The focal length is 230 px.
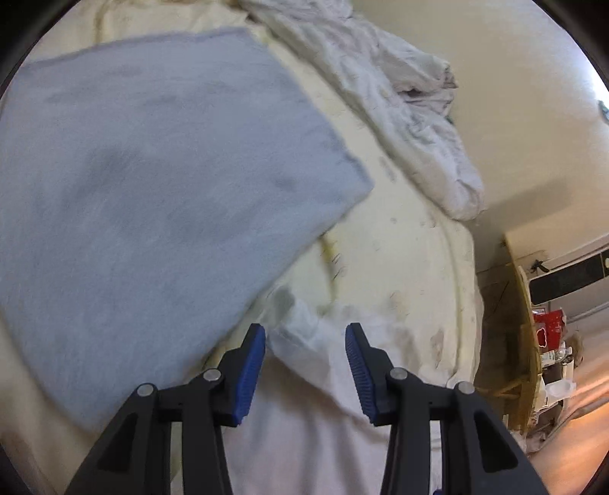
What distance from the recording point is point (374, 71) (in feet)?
1.656

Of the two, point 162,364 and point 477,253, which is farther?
point 477,253

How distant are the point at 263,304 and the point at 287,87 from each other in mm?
292

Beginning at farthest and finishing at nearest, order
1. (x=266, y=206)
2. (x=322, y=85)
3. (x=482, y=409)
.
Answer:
(x=322, y=85), (x=266, y=206), (x=482, y=409)

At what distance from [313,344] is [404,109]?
2.107 ft

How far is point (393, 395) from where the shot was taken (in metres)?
0.066

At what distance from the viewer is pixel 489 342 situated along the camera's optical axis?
103.0 centimetres

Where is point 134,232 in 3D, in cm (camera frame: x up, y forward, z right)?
(1.6, 10.0, -9.2)

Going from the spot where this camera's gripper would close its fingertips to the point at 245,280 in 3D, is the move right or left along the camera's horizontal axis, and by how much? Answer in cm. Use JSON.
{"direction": "left", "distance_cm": 3.6}

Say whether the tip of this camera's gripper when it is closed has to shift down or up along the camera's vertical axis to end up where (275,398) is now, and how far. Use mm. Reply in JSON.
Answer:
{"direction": "down", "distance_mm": 48}

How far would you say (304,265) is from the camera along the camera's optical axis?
0.600ft

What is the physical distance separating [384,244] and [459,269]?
36.4 centimetres

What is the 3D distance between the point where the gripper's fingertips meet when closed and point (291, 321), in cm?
1.6

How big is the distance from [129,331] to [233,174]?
0.128m

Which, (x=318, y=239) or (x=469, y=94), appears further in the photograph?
(x=469, y=94)

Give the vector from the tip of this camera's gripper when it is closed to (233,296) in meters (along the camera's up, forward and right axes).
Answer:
(0.015, 0.001, -0.041)

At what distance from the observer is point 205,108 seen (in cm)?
16.2

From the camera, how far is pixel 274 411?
120mm

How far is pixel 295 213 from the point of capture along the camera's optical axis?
7.56 inches

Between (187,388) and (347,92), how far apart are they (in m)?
0.560

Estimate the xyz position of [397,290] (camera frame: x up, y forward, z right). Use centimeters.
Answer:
(-3.4, 26.8, 11.2)

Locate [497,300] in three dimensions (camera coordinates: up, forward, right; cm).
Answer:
(-22.6, 102.3, 113.2)

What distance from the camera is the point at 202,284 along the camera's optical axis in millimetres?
120

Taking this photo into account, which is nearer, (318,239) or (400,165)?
(318,239)

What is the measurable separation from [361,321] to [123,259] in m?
0.188

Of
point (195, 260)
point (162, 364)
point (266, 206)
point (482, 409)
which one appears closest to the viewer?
point (482, 409)

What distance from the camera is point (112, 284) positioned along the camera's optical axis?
0.084 m
